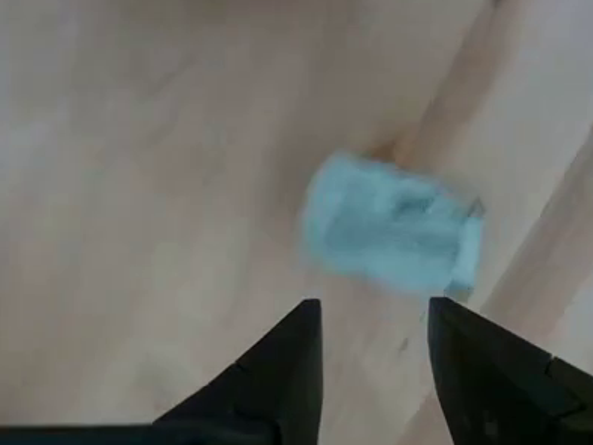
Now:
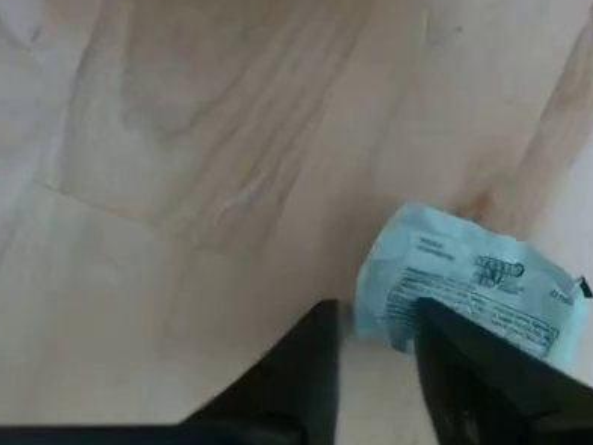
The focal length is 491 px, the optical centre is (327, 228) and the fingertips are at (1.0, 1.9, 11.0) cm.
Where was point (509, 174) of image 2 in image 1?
[413, 127]
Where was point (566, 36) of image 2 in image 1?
[467, 18]
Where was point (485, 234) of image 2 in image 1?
[399, 176]
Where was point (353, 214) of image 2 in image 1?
[288, 154]
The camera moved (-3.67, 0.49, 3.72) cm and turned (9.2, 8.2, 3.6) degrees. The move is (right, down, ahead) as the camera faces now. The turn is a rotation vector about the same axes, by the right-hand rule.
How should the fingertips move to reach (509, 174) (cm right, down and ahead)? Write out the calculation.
Match in image 1: (413, 127)
Lens distortion: small
Corrected for the turn = (413, 127) rotated by (-9.2, -8.2, -3.6) degrees = (337, 205)
Parallax in x = 337 - 509 = -172 px
Pixels from centre = 337 - 327 = 10 px
Depth = (focal length · move right - pixels from centre · move ahead) / parallax = (491 · (-3.67) - 10 · 3.72) / (-172) = (-1801.97 - 37.2) / (-172) = -1839.17 / (-172) = 10.7 cm
Right of the camera = (x - centre x) · depth / focal length = (509 - 327) · 10.7 / 491 = 4.0 cm
Down from the camera = (y - centre y) · depth / focal length = (174 - 228) · 10.7 / 491 = -1.2 cm
Offset = (right, down, depth) - fingertips = (4.0, -1.2, 10.7) - (1.0, 1.9, 11.0) = (3.0, -3.1, -0.3) cm
Would the fingertips close on that exact spot? no
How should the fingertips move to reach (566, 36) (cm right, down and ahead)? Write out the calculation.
Match in image 1: (467, 18)
Lens distortion: small
Corrected for the turn = (467, 18) rotated by (-9.2, -8.2, -3.6) degrees = (378, 105)
Parallax in x = 378 - 566 = -188 px
Pixels from centre = 378 - 327 = 51 px
Depth = (focal length · move right - pixels from centre · move ahead) / parallax = (491 · (-3.67) - 51 · 3.72) / (-188) = (-1801.97 - 189.72) / (-188) = -1991.69 / (-188) = 10.6 cm
Right of the camera = (x - centre x) · depth / focal length = (566 - 327) · 10.6 / 491 = 5.2 cm
Down from the camera = (y - centre y) · depth / focal length = (36 - 228) · 10.6 / 491 = -4.1 cm
Offset = (right, down, depth) - fingertips = (5.2, -4.1, 10.6) - (1.0, 1.9, 11.0) = (4.2, -6.0, -0.4) cm
Would the fingertips close on that exact spot? no
